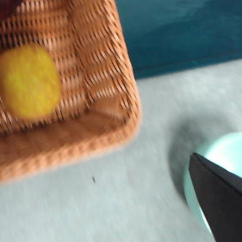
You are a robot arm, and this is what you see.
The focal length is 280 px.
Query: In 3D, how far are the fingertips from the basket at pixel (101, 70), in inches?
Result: Roughly 6.9 inches.
